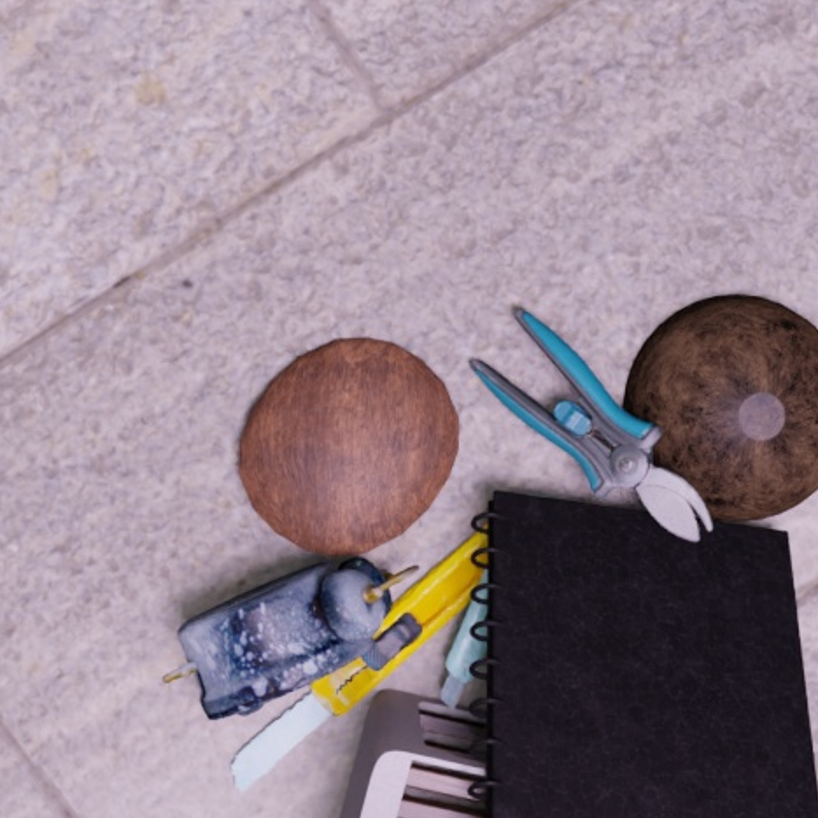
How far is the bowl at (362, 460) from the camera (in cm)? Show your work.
Edge pixels: (237, 447), (458, 447)
Actual size across the view ≈ 11.0 cm
Size in the image = 458 - 237 = 221 px
Focal length ≈ 1610 px
Distance = focal length × actual size / size in the image = 1610 × 11.0 / 221 = 80.1 cm
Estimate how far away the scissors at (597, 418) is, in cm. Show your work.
Edge pixels: (524, 330), (706, 505)
Actual size across the view ≈ 12.8 cm
Size in the image = √((706 - 524)² + (505 - 330)²) = 252 px
Distance = focal length × actual size / size in the image = 1610 × 12.8 / 252 = 81.8 cm
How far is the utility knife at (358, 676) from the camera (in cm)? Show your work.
Edge pixels: (232, 775), (486, 545)
Actual size across the view ≈ 17.8 cm
Size in the image = √((486 - 232)² + (775 - 545)²) = 343 px
Distance = focal length × actual size / size in the image = 1610 × 17.8 / 343 = 83.6 cm
